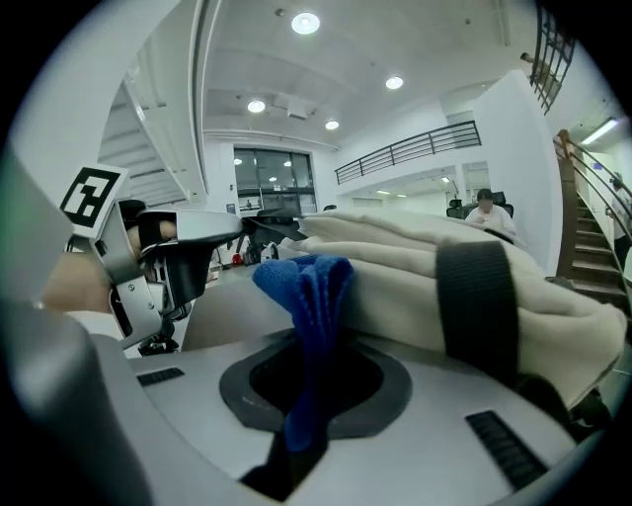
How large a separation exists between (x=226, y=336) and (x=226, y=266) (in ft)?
17.267

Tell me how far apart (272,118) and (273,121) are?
0.488 feet

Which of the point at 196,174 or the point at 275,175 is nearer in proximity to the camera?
the point at 196,174

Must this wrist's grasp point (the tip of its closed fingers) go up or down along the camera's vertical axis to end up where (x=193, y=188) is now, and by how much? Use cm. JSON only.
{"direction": "up", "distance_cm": 175.4}

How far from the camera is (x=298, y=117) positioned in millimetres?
3825

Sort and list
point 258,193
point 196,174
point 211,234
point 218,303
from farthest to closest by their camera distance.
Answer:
point 258,193, point 196,174, point 218,303, point 211,234

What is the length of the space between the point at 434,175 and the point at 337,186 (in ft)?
13.887

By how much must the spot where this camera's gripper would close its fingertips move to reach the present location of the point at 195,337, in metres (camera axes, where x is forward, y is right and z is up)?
(0.099, -0.225, -0.102)

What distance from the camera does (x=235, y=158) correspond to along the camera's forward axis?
4.563m

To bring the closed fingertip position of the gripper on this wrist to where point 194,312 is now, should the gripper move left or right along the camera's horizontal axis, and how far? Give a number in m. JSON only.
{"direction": "left", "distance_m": 0.309}

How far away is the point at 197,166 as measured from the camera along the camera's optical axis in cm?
204.5

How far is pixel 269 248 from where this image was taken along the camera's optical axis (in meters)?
1.081

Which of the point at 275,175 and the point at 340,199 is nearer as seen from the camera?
the point at 275,175

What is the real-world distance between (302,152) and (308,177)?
1.167 metres

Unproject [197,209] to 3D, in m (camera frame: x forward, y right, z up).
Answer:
(3.909, -3.950, 1.451)

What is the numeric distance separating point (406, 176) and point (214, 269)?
7302mm

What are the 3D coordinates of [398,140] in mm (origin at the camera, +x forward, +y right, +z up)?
(4229, 2817, 4074)

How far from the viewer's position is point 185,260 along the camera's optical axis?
5.20 inches

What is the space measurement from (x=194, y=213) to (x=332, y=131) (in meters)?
7.649

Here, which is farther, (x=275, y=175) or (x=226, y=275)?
(x=275, y=175)

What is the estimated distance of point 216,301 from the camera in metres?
0.350

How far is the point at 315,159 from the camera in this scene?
6070 mm

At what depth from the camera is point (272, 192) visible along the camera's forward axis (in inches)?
216.46

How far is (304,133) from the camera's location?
5294 millimetres

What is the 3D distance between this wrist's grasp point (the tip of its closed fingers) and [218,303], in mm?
360

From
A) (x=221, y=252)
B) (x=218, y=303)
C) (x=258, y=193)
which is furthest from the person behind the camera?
(x=258, y=193)

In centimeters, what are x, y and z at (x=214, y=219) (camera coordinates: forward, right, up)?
(13.4, -11.0, 3.5)
